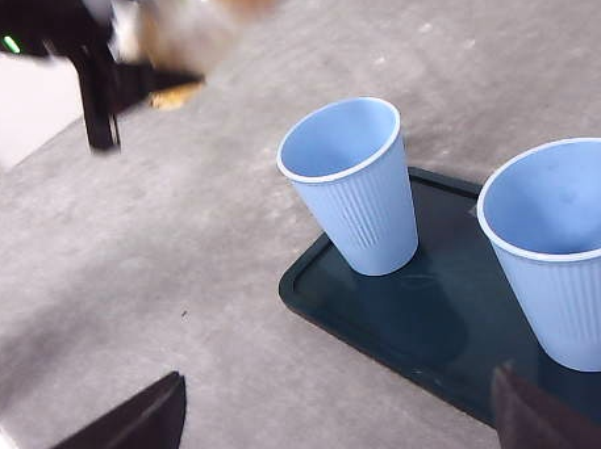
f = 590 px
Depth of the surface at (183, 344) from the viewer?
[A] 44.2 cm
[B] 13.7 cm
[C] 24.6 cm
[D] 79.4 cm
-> [A] 44.2 cm
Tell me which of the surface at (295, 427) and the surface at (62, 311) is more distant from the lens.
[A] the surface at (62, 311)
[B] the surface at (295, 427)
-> [A] the surface at (62, 311)
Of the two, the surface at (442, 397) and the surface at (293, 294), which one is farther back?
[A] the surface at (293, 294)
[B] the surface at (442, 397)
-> [A] the surface at (293, 294)
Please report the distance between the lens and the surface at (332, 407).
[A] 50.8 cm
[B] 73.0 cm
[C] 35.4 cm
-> [C] 35.4 cm
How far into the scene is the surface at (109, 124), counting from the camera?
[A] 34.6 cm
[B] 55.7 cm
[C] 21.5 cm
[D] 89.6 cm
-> [A] 34.6 cm
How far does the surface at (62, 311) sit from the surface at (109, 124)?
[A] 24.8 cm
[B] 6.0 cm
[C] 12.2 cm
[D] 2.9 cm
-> [A] 24.8 cm
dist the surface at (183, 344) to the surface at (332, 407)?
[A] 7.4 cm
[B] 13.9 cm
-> [B] 13.9 cm
